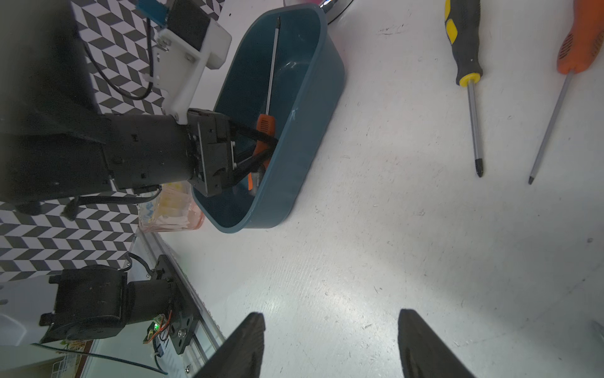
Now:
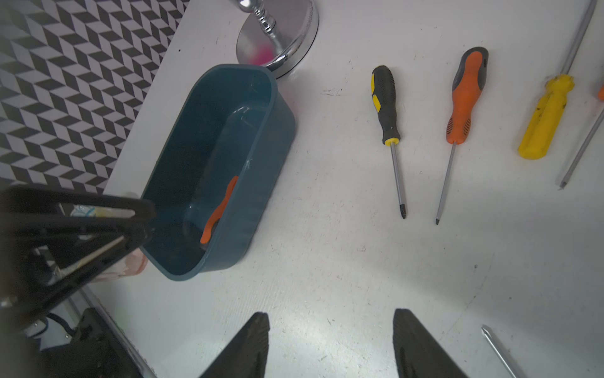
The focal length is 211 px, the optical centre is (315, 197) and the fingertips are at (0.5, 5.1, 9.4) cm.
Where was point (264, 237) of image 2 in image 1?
[308, 198]
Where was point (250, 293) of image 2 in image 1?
[293, 253]
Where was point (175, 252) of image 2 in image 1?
[225, 209]
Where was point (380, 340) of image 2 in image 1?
[437, 317]
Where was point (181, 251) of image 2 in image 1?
[230, 208]
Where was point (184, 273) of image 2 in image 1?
[231, 226]
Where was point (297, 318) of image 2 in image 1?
[341, 282]
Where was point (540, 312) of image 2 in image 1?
out of view
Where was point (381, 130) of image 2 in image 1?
[455, 66]
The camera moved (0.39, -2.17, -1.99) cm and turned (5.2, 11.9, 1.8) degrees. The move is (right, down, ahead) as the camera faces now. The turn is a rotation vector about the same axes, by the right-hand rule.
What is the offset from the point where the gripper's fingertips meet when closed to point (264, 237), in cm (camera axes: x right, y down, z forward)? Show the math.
Match in image 1: (308, 198)
Lens distortion: small, but non-square pixels can throw off triangulation
Depth ≈ 26.4 cm
Right of the camera ≈ -6.5 cm
Down from the camera ≈ 4.7 cm
Offset = (right, down, depth) - fingertips = (-6.5, 4.7, 26.4) - (0.5, 5.1, 9.4) = (-7.0, -0.4, 17.0) cm
If I closed now, would that point be between the fingertips? no
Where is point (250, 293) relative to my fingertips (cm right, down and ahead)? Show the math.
Match in image 1: (293, 253)
Lens distortion: small, but non-square pixels can throw off triangulation
Depth ≈ 25.2 cm
Right of the camera ≈ -7.9 cm
Down from the camera ≈ 10.8 cm
Offset = (right, down, depth) - fingertips = (-7.9, 10.8, 25.2) - (0.5, 5.1, 9.4) = (-8.4, 5.7, 15.8) cm
If I closed now, would that point be between the fingertips? no
